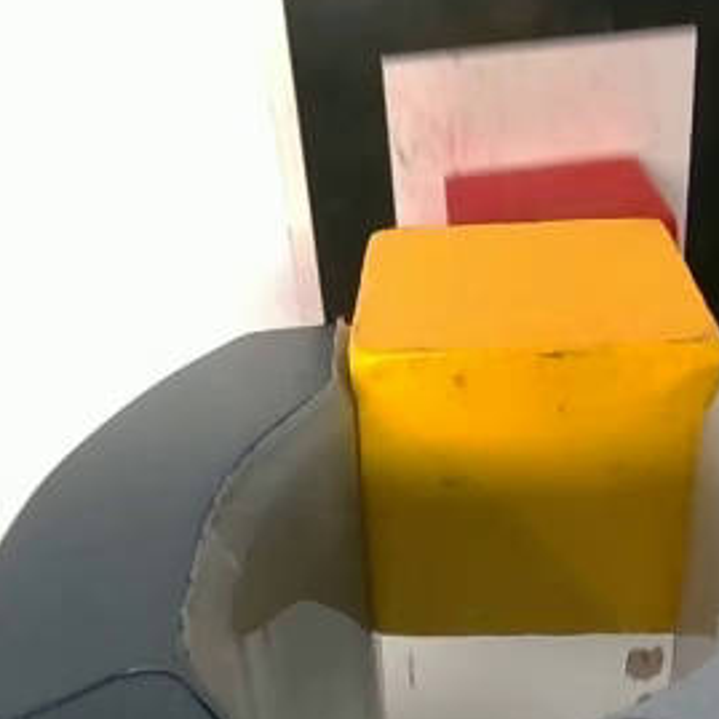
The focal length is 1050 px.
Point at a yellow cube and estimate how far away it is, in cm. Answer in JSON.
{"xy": [535, 364], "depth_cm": 10.7}
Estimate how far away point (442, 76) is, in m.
0.21
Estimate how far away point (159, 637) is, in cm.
7.8
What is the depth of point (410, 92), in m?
0.21
